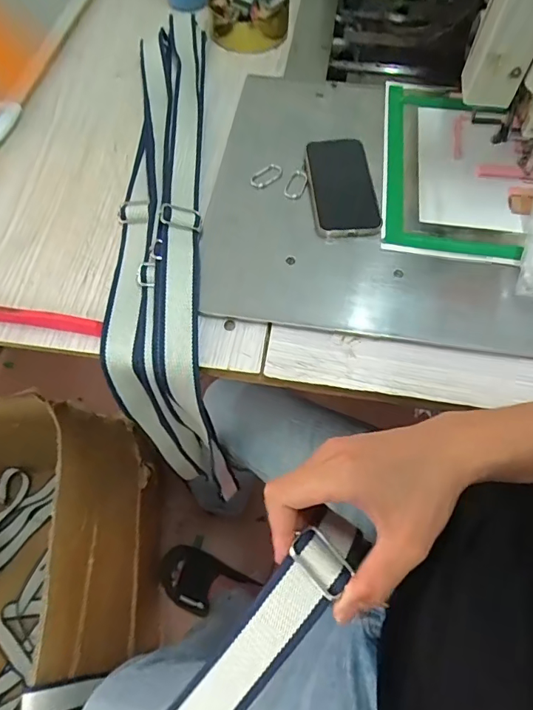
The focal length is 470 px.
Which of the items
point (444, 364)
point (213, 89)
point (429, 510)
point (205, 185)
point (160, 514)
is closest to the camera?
point (429, 510)

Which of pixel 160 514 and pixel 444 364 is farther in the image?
pixel 160 514

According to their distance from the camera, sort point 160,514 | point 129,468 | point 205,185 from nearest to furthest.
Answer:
point 205,185, point 129,468, point 160,514

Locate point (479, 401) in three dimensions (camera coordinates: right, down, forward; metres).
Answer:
(0.195, 0.042, 0.432)

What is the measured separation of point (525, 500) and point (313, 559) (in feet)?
0.56

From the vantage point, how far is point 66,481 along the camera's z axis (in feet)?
2.27

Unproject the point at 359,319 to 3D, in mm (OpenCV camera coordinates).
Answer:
(91, -35, 456)

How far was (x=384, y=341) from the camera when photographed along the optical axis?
45.7 cm

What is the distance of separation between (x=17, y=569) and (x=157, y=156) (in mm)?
943

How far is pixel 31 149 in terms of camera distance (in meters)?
0.58

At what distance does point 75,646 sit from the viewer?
628 mm

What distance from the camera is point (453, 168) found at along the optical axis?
1.780 ft

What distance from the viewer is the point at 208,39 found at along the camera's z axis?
653 millimetres

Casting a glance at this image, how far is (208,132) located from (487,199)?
34.3 cm

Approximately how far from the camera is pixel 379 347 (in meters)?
0.46

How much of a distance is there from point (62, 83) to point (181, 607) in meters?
0.98

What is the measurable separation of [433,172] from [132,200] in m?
0.35

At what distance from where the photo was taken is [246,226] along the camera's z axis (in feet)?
1.70

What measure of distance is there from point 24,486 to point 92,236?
80.9cm

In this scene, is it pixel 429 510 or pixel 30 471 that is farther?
pixel 30 471

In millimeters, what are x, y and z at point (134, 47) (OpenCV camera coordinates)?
(-184, -430, 639)

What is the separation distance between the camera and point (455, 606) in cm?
38.0

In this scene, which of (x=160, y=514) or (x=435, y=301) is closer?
(x=435, y=301)
